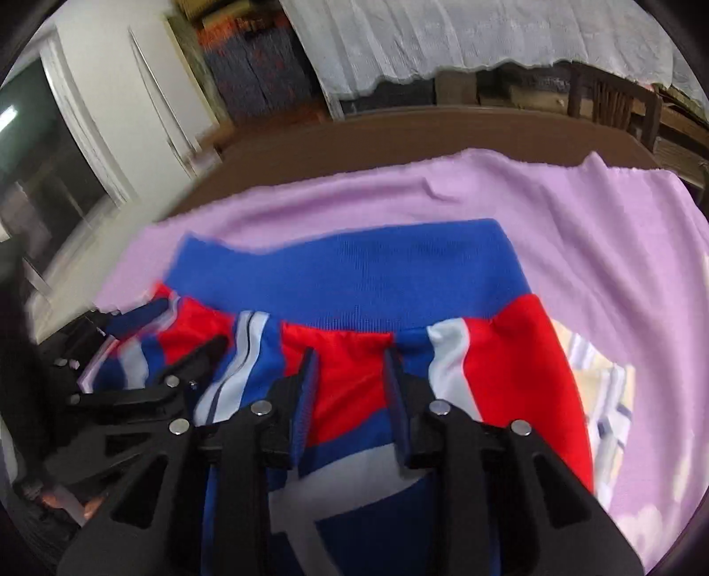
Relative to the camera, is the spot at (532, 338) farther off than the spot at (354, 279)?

No

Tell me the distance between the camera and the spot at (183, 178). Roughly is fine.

106 cm

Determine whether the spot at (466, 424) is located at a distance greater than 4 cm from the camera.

Yes

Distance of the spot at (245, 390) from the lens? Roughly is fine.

11 cm

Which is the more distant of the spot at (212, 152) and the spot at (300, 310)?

The spot at (212, 152)

